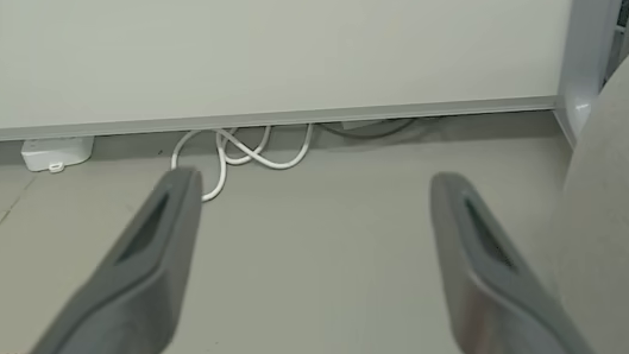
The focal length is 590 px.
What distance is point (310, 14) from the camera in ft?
2.15

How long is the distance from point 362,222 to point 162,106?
30.1cm

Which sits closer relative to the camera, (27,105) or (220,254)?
(220,254)

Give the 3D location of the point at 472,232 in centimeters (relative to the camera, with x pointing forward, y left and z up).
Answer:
(8.7, -2.4, -0.8)

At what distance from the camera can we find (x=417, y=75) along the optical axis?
27.64 inches

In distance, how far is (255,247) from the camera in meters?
0.69

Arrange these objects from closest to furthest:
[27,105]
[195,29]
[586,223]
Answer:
[586,223]
[195,29]
[27,105]

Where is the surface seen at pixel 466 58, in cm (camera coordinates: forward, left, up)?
(68.2, -18.0, 14.1)

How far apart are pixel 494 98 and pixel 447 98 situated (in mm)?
57

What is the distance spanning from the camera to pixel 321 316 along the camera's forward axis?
60.7 centimetres

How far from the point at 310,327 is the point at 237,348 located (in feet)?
0.25

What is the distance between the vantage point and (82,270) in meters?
0.69

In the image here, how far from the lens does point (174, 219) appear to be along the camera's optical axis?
0.303ft

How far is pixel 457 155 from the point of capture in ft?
2.53

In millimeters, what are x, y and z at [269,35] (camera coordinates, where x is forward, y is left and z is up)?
(677, 54, 167)

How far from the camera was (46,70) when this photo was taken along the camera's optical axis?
0.73 metres

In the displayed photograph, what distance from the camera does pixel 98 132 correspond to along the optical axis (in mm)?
792

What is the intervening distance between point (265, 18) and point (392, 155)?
25.5 centimetres

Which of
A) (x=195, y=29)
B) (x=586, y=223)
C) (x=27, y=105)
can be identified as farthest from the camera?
(x=27, y=105)

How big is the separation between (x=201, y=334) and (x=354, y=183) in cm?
27.1

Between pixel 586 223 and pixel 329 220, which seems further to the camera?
pixel 329 220

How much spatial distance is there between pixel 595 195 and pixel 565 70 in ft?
1.19
